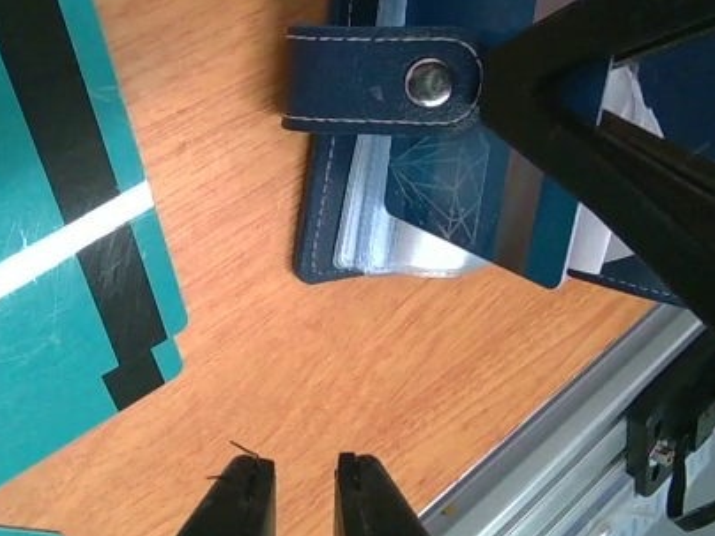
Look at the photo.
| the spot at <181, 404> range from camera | 16.9 centimeters |
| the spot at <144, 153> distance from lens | 13.8 centimeters |
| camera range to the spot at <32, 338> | 13.6 centimeters |
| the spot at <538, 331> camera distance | 26.6 centimeters |
